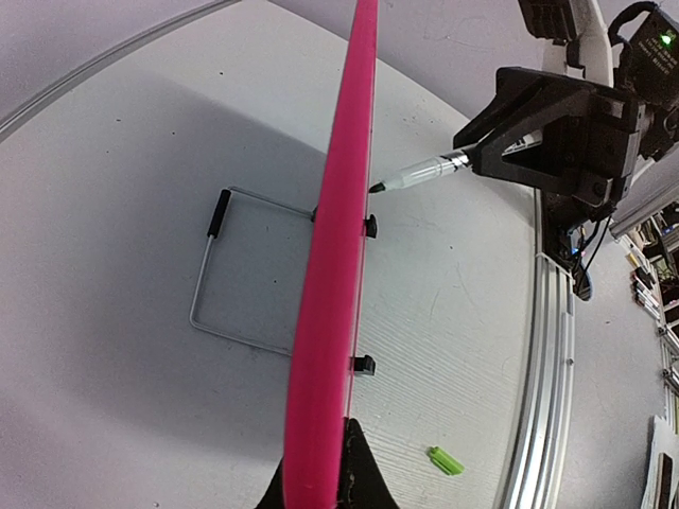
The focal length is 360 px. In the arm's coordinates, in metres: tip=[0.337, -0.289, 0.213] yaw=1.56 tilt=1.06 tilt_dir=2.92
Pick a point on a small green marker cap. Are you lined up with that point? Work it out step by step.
Small green marker cap: pixel (451, 467)
Spot straight below the gripper: (240, 443)
Error right in the picture ~ 0.207 m
Error up in the picture ~ -0.026 m
Picture right, in the arm's axes = (cos(yaw), sin(yaw)) = (cos(1.56), sin(1.56)) = (0.011, 1.000)
Picture up, in the arm's axes = (-sin(yaw), cos(yaw)) = (-1.000, 0.011)
Move = error right * picture right + error up * picture up = 0.207 * (0.011, 1.000) + (-0.026) * (-1.000, 0.011) = (0.028, 0.207) m
New position = tip + move = (0.337, -0.289) + (0.028, 0.207) = (0.365, -0.082) m
Length of the move = sqrt(0.028**2 + 0.207**2) = 0.209 m
Lined up (within 0.02 m)? 0.209 >= 0.02, so no
